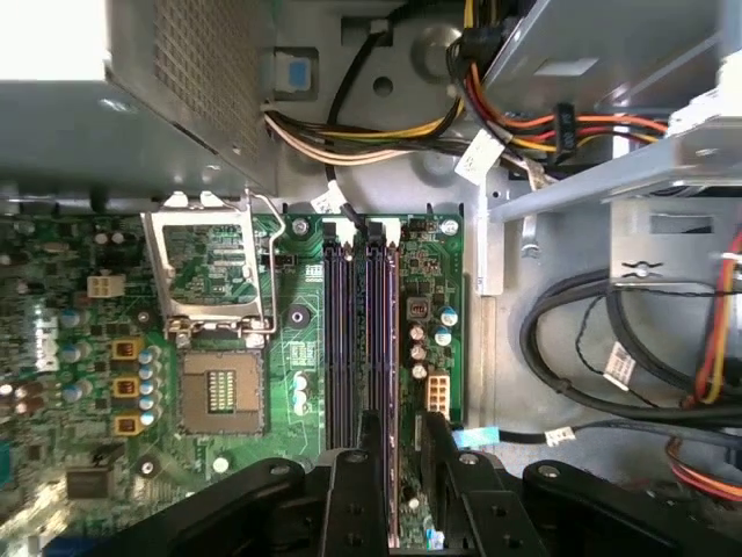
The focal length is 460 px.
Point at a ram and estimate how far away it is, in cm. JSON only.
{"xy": [393, 349], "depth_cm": 21.0}
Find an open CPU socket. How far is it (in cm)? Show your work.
Position in the image: (222, 396)
Opposite edges: (180, 392), (262, 392)
Apparent span = 262 - 180 = 82 px
True span ≈ 4.0 cm
Distance = focal length · true span / apparent span = 460 · 4.0 / 82 = 22.4 cm
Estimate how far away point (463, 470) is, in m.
0.111
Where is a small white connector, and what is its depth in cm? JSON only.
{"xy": [437, 393], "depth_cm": 21.6}
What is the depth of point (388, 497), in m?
0.206
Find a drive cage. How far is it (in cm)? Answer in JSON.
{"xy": [603, 174], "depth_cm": 11.7}
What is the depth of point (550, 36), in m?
0.141
